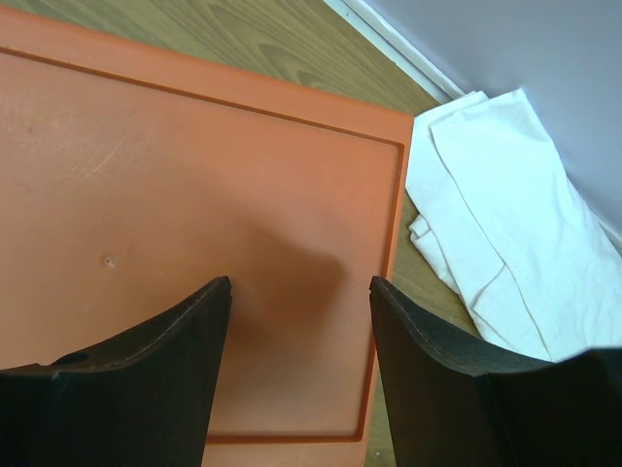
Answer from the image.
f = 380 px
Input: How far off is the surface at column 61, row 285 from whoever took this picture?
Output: Looks like 13.3cm.
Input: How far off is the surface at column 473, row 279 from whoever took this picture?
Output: Looks like 34.2cm.
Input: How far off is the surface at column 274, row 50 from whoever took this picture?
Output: Looks like 29.9cm.
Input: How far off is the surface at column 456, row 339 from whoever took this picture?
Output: Looks like 8.6cm.
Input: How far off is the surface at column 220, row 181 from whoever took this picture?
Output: Looks like 14.7cm.
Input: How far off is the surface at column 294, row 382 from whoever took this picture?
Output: Looks like 16.0cm.
